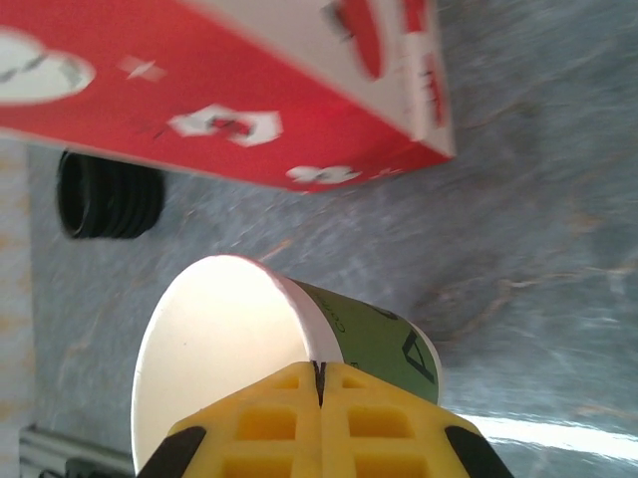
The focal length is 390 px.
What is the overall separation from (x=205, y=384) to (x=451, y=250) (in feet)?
0.484

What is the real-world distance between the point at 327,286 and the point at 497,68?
0.169 meters

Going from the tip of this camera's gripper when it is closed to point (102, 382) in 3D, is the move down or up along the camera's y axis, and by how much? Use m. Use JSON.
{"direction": "down", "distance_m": 0.147}

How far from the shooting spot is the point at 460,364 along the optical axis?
0.218m

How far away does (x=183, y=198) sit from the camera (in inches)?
14.93

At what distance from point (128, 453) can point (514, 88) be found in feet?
1.694

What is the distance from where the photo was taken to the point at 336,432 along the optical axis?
0.062 meters

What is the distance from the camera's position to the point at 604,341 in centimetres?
17.9

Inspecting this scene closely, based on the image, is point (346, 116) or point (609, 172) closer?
point (346, 116)

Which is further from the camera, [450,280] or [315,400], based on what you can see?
[450,280]

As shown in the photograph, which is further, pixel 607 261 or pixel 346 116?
pixel 607 261

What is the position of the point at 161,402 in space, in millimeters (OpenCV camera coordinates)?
(-58, 61, 140)

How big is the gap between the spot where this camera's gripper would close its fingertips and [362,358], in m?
0.025

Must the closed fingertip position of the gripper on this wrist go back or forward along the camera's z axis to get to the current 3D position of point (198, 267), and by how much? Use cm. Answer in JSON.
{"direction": "forward", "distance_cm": 3.8}

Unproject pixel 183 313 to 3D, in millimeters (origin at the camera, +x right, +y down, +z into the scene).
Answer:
(-51, 28, 142)

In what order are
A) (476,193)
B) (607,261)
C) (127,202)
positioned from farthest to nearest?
1. (127,202)
2. (476,193)
3. (607,261)

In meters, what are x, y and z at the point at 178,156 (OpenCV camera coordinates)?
(-0.065, -0.035, 0.174)

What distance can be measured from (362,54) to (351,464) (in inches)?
5.04

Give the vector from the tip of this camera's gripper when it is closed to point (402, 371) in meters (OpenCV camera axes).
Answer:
(0.028, 0.014, 0.047)

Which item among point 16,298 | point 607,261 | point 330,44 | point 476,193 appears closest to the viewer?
point 330,44

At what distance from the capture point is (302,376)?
0.082 meters

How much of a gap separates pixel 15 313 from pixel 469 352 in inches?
30.56

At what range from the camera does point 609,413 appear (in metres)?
0.177

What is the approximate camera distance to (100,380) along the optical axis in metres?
0.482

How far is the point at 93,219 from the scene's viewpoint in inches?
13.76

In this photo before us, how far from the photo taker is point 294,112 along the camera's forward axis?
0.136 m

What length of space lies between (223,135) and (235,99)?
0.105 ft
